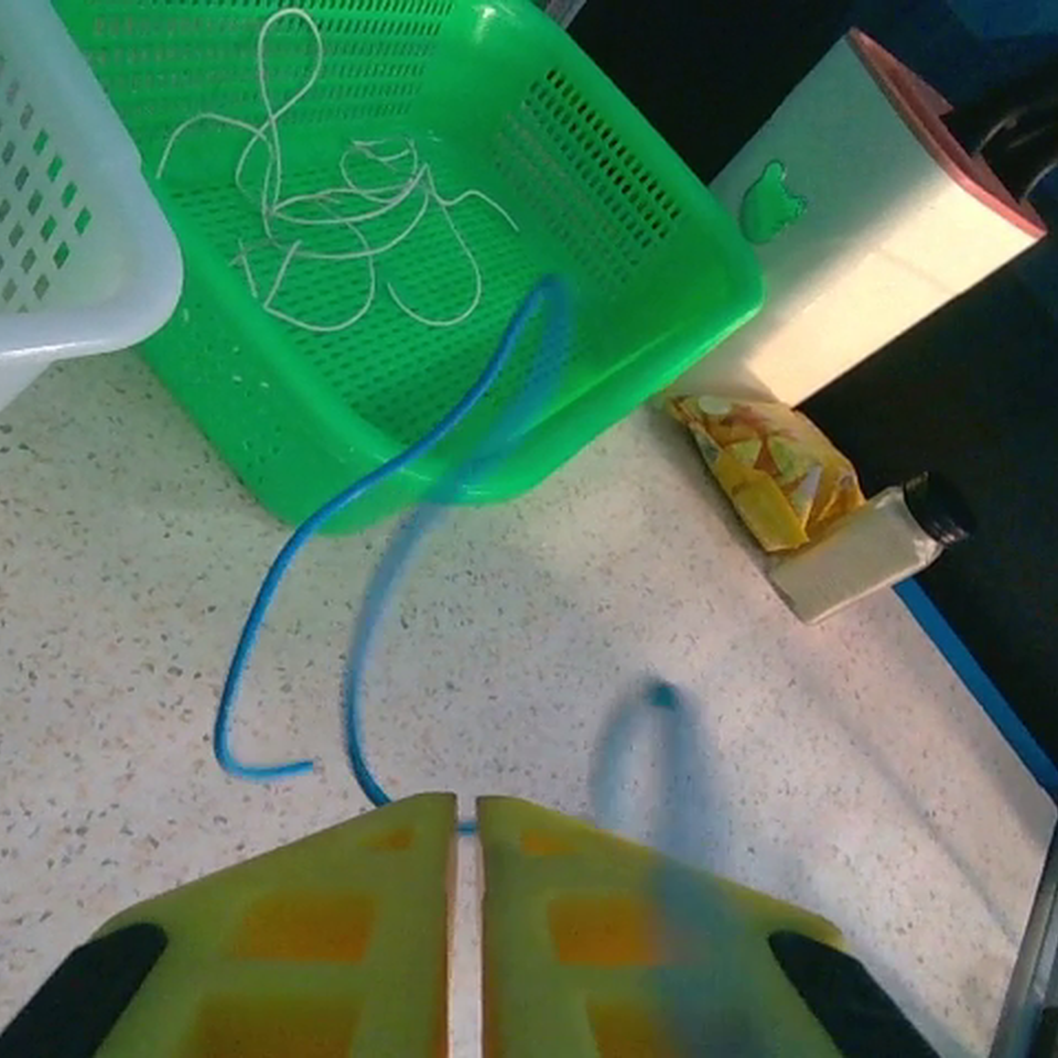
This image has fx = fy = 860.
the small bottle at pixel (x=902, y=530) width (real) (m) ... 0.046
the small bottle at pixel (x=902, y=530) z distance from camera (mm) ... 460
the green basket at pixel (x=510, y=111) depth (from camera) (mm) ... 547
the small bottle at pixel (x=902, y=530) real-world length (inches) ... 4.4
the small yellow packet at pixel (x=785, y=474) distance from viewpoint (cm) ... 49.5
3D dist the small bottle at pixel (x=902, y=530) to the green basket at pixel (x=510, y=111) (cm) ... 34.9
